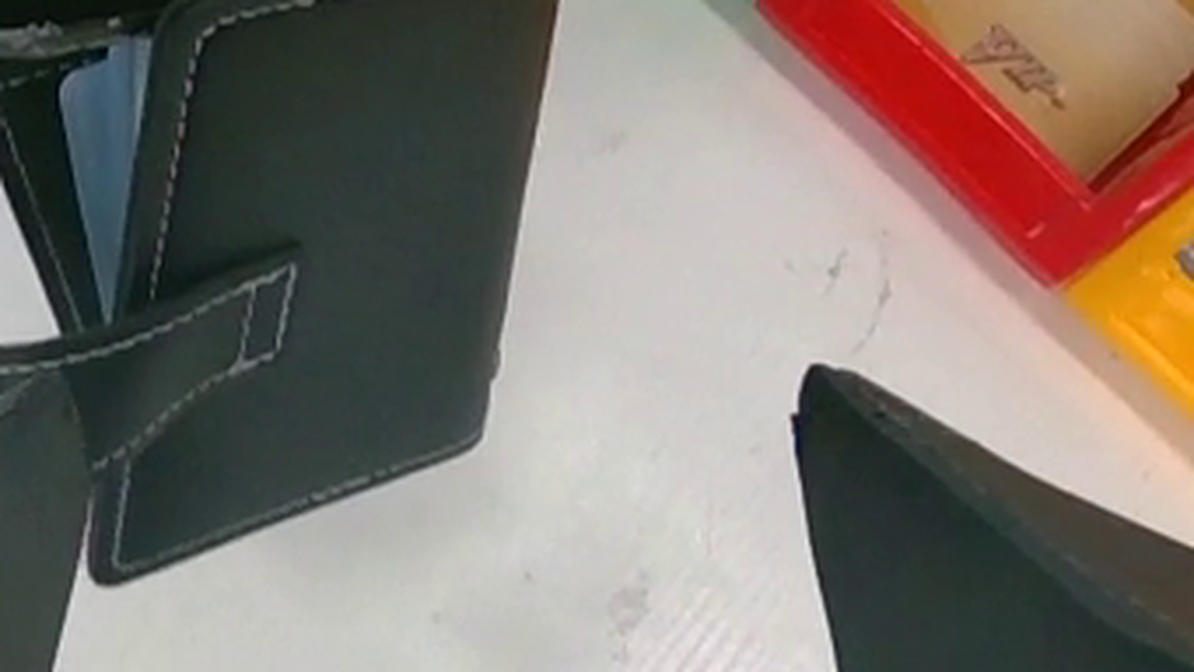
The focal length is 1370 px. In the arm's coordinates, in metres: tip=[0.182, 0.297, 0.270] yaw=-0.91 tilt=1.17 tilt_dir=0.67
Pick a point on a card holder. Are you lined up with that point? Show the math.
Card holder: pixel (292, 355)
Where the gripper would land if lowered straight down: (481, 554)
Error right in the image ≈ -0.022 m
Error up in the image ≈ 0.014 m
Image right, in the arm's axes = (cos(yaw), sin(yaw)) = (cos(-0.91), sin(-0.91)) = (0.614, -0.790)
Image up, in the arm's axes = (-sin(yaw), cos(yaw)) = (0.790, 0.614)
Move = error right · image right + error up · image up = -0.022 · (0.614, -0.790) + 0.014 · (0.790, 0.614) = (-0.002, 0.026) m
Target = tip + move = (0.182, 0.297) + (-0.002, 0.026) = (0.180, 0.323) m
Length of the move = √((-0.002)² + 0.026²) = 0.026 m
Lined up (within 0.02 m)? 0.026 ≥ 0.02, so no
